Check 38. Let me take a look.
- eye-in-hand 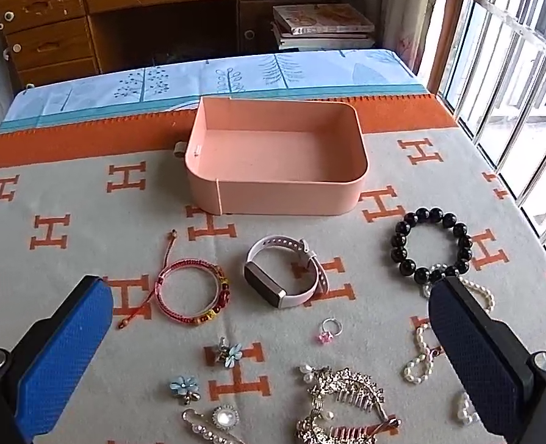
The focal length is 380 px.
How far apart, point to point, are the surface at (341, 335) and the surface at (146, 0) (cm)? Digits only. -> 111.4
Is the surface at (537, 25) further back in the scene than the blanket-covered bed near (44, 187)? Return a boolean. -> true
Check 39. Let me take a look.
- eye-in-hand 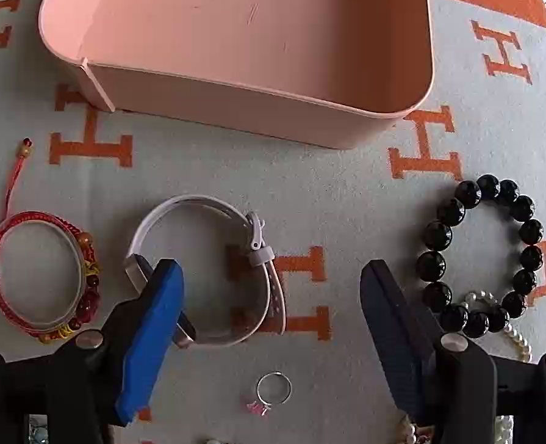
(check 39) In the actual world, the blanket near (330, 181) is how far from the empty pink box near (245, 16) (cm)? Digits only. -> 10.0
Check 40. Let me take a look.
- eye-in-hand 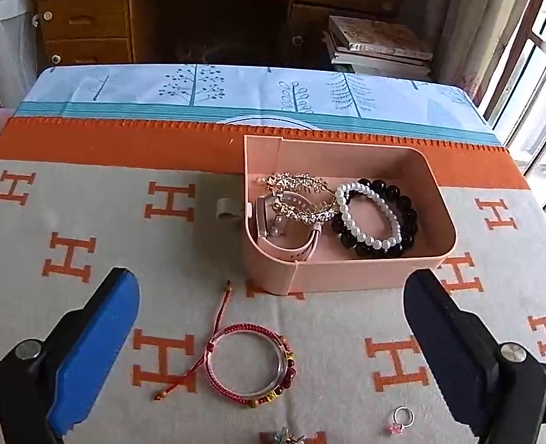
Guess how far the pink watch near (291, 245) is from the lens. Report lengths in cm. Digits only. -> 30.8
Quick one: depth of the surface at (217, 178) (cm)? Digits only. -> 35.9
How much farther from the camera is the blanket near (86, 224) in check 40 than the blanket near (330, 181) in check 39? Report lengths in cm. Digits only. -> 12.8
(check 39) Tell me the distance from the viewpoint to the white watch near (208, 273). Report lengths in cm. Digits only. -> 16.7
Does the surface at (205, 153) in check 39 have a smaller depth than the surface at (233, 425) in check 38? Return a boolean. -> true
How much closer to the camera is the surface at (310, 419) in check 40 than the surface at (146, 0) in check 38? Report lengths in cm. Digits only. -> 72.9
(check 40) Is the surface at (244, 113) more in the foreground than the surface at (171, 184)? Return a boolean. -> false
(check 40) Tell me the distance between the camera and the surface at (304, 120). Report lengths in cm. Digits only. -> 43.0
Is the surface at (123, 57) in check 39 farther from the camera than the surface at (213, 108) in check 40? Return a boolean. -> false
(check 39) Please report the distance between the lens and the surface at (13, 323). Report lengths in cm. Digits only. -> 14.8
